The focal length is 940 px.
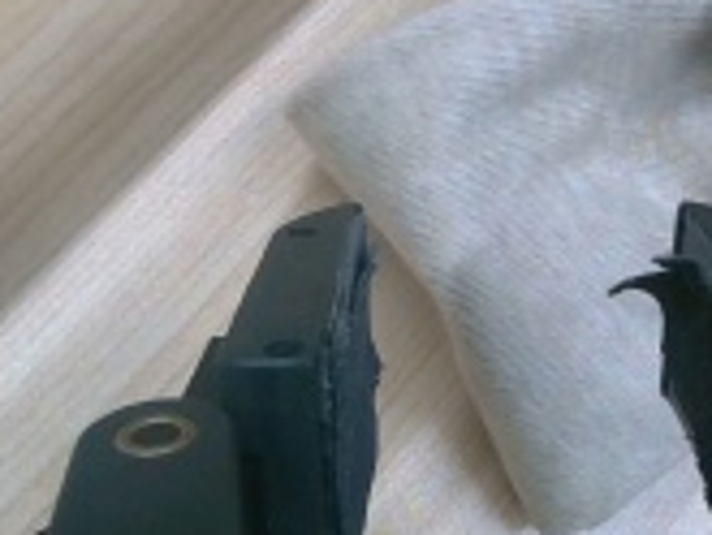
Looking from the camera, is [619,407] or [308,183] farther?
[308,183]

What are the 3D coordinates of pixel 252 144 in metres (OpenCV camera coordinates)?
(-0.018, -0.022, 0.170)

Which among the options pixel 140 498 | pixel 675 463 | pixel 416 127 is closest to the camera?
pixel 140 498

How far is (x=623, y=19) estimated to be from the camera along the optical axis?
0.144m

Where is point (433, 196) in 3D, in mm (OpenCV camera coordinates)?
(12, -11, 144)

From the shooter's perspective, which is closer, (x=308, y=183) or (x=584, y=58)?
(x=584, y=58)

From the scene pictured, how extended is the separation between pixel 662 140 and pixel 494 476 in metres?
0.064

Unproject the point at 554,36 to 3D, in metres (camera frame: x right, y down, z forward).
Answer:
(0.031, -0.035, 0.142)

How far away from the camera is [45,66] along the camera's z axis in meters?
0.168

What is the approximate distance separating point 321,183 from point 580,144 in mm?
47

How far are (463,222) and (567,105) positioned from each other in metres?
0.026

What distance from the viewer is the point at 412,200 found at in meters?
0.144

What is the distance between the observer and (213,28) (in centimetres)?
17.4

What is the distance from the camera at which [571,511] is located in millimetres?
148

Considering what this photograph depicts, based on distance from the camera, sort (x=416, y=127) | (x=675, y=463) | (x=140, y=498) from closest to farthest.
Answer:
(x=140, y=498) < (x=416, y=127) < (x=675, y=463)

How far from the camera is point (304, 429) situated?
79 mm

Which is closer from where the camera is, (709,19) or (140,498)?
(140,498)

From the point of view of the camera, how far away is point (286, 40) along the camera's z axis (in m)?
0.176

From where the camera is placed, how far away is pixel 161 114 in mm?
169

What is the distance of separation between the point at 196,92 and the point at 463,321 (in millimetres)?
65

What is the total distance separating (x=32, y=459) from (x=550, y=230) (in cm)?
8.9

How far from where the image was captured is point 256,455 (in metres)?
0.080

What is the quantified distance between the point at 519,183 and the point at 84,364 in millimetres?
76
